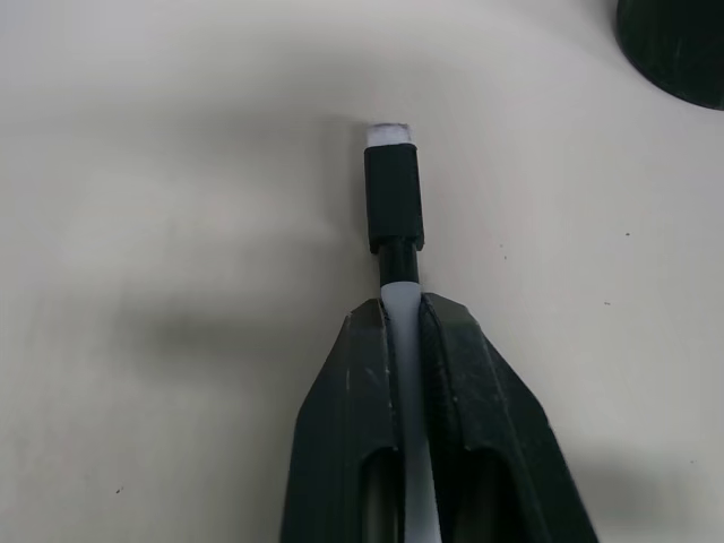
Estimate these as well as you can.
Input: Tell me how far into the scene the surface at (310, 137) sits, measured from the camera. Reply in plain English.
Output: I'd estimate 12.1 cm.
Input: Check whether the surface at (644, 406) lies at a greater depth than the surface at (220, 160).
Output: No.
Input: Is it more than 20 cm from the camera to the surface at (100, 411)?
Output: No.
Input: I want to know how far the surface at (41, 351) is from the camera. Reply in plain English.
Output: Around 10.3 cm.
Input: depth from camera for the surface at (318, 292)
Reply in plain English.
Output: 10.5 cm.
